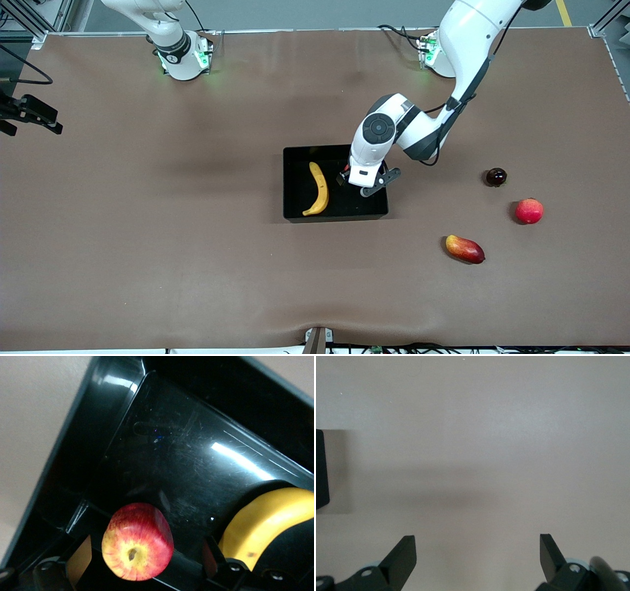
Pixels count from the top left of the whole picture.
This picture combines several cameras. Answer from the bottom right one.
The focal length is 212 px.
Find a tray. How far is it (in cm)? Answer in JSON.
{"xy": [320, 468], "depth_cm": 57.6}
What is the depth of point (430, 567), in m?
0.653
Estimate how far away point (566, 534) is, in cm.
64.2
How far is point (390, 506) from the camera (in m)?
0.633
